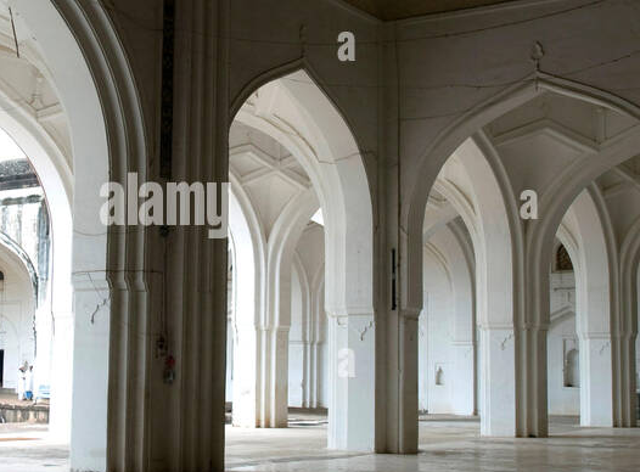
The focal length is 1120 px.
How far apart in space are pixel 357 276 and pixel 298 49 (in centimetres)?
310

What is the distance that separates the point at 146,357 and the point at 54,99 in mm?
8006

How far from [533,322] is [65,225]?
809cm

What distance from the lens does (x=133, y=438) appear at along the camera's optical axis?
33.6 ft

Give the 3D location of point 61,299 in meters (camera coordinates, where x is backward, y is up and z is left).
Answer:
(-18.34, -1.06, 4.31)

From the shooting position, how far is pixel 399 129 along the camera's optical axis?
15.0 meters

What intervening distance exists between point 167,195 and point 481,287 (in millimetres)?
9943

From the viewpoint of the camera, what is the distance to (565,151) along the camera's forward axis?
19318 mm

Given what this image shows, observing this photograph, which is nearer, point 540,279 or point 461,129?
point 461,129

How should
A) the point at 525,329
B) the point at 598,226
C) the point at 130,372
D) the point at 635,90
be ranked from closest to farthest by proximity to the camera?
the point at 130,372, the point at 635,90, the point at 525,329, the point at 598,226

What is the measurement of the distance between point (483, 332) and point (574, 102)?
13.4ft

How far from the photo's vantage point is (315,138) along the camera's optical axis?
582 inches

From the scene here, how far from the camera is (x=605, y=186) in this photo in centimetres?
2366

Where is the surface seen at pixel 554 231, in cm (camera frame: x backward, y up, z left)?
(-2022, 6, -400)

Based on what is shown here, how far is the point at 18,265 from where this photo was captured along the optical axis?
3664 centimetres

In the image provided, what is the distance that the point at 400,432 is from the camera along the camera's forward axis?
14.6m

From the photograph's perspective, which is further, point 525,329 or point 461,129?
point 525,329

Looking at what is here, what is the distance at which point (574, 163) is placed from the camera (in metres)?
19.3

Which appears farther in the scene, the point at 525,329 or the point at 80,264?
the point at 525,329

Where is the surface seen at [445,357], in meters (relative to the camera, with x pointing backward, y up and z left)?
(-34.38, -3.64, -3.70)

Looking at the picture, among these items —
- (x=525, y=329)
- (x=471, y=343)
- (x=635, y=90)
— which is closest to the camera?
(x=635, y=90)

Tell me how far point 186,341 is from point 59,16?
330 centimetres

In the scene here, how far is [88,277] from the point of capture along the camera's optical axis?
10.5 metres
